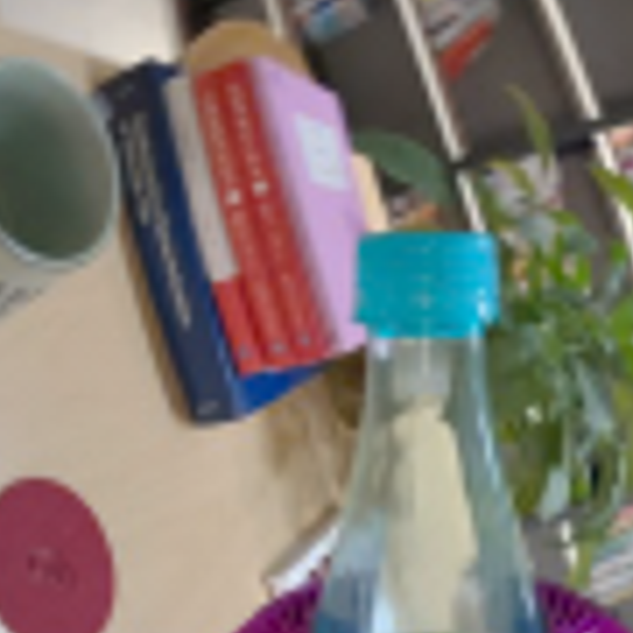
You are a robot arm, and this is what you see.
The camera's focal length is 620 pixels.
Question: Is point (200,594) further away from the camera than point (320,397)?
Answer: Nope.

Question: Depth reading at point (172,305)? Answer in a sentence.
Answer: Its depth is about 405 mm.

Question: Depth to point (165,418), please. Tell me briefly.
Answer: Close to 396 mm.

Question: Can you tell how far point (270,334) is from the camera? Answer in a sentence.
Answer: It's about 397 mm away.

